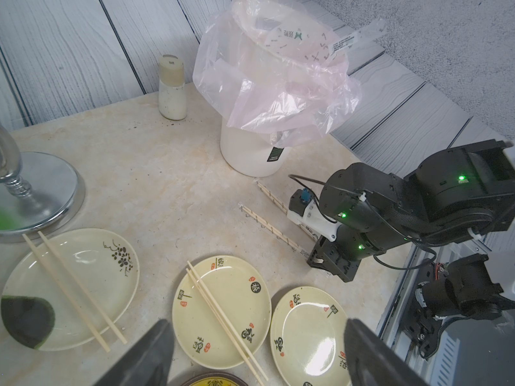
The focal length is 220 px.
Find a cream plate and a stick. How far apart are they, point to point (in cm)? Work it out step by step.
Cream plate: at (234, 282), depth ≈ 35.9 cm
Stick: at (34, 250), depth ≈ 29.4 cm
Gap in the image plane ≈ 27.5 cm
Depth gap = 35.9 - 29.4 = 6.5 cm
Distance = √(gap in the image plane² + depth gap²) = √(27.5² + 6.5²) = 28.3 cm
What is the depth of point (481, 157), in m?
0.21
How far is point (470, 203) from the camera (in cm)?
19.7
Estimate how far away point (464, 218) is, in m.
0.20
